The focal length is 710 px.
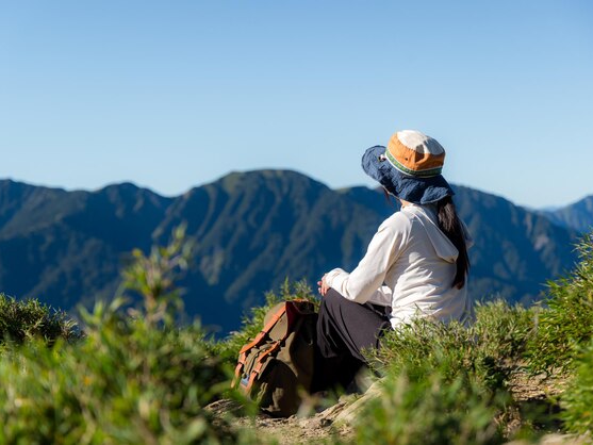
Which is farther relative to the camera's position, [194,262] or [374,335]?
[374,335]

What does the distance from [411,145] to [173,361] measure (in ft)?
11.9

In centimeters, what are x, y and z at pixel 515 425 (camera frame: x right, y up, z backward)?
(143, -132, -462)

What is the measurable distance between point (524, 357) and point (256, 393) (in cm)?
230

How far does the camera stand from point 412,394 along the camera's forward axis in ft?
8.50

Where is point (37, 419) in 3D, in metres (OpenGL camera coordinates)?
(-0.98, -0.74, -2.68)

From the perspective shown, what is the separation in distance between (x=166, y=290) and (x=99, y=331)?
0.98 feet

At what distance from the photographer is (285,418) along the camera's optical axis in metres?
6.14

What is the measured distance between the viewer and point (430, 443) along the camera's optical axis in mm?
2520

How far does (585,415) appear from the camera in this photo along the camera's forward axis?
3.69 metres

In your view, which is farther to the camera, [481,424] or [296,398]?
[296,398]

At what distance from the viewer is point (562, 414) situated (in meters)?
3.81

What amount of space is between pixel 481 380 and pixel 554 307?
1082mm

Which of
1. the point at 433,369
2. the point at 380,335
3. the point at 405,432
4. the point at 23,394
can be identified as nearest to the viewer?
the point at 405,432

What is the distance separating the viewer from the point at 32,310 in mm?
7929

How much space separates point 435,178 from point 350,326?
147cm

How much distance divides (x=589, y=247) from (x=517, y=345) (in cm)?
93

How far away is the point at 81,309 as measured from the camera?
9.80 feet

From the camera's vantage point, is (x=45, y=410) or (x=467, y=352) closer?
(x=45, y=410)

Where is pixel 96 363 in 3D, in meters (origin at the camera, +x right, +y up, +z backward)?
(-0.75, -0.53, -2.65)

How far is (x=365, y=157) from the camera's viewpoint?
6.33 metres

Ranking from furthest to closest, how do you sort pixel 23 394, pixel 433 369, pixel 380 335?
pixel 380 335
pixel 433 369
pixel 23 394

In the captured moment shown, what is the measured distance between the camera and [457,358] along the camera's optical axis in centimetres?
473
